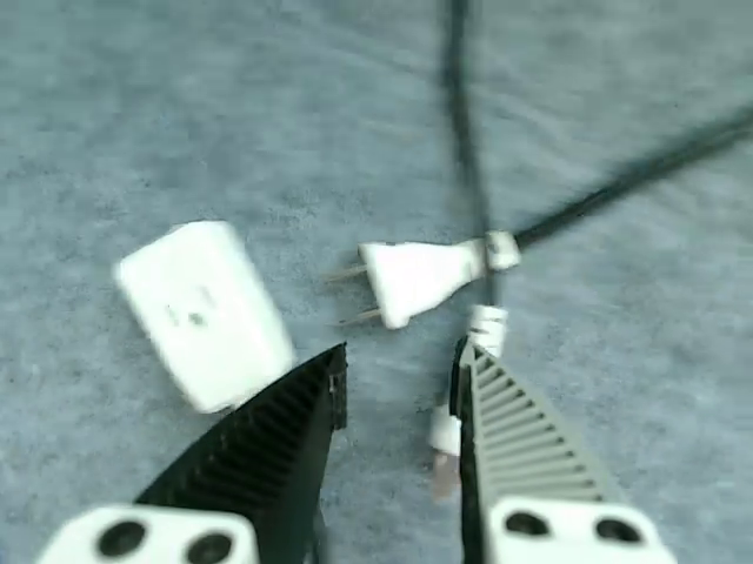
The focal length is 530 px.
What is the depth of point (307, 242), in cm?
14.2
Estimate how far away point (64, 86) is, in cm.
14.2
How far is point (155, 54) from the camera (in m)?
0.14
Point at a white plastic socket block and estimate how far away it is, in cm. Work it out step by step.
Position in the image: (204, 315)
Edges: (153, 346), (263, 282)
Span in pixels = √((263 − 153)² + (346 − 282)²) = 127 px
Actual span ≈ 3.3 cm
Depth = focal length × actual span ÷ span in pixels = 530 × 3.3 ÷ 127 = 13.8 cm
